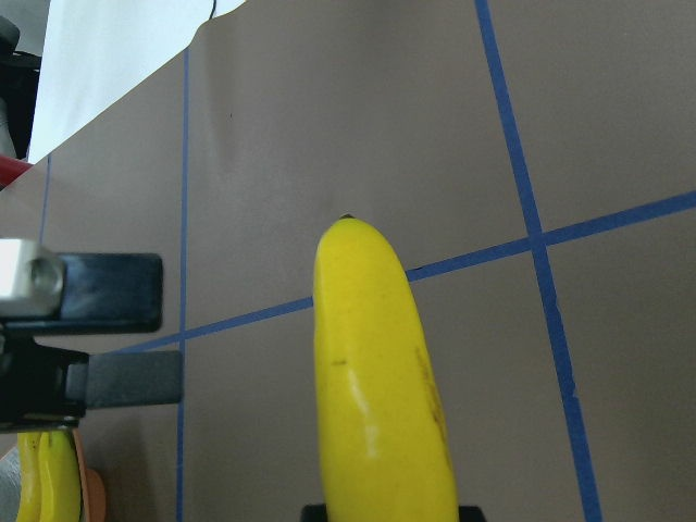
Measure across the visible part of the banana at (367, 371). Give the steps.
Real size ≈ 3.0 cm
Edge pixels: (315, 377), (430, 366)
Size in pixels = √((430 - 315)² + (377 - 366)²) = 116 px
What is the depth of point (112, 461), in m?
0.60
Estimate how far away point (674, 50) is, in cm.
32.1
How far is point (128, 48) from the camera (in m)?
1.04
